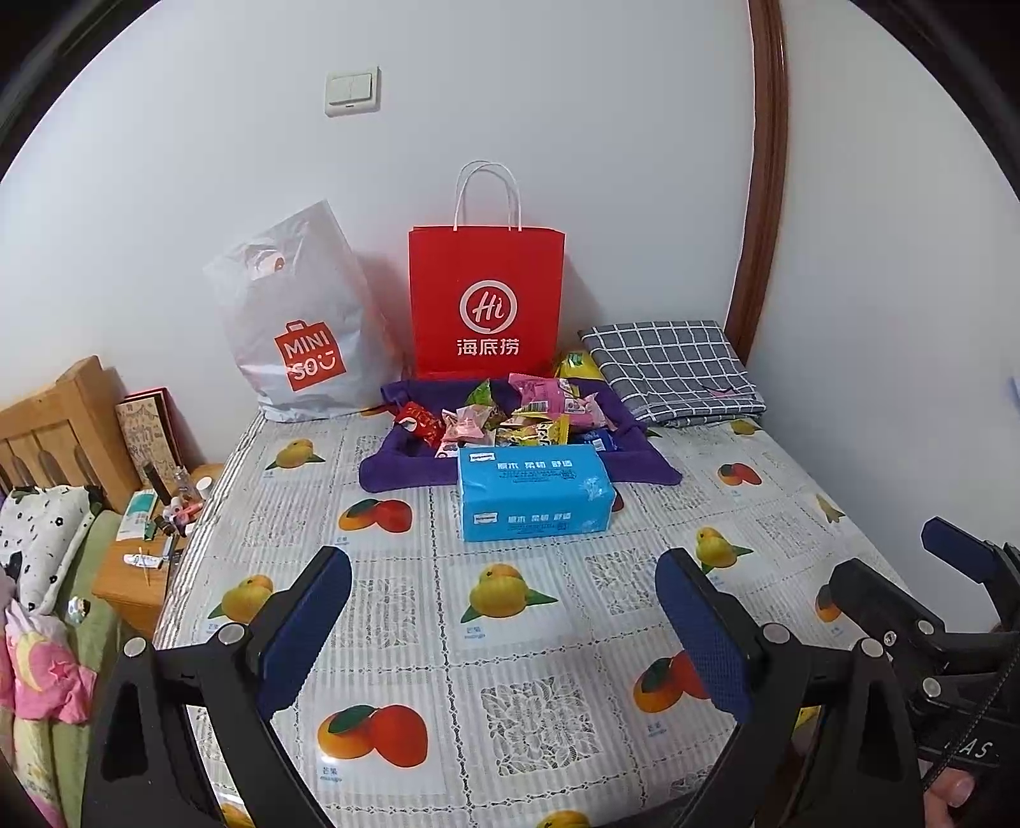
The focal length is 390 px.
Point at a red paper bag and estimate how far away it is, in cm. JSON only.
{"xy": [486, 288], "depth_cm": 54.0}
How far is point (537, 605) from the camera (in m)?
0.33
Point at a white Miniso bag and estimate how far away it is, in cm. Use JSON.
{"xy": [310, 340], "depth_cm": 49.7}
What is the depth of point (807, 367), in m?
0.60
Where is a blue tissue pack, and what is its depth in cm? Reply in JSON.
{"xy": [515, 490], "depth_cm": 37.5}
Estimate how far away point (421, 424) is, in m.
0.51
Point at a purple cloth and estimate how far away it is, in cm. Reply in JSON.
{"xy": [405, 461], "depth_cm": 44.0}
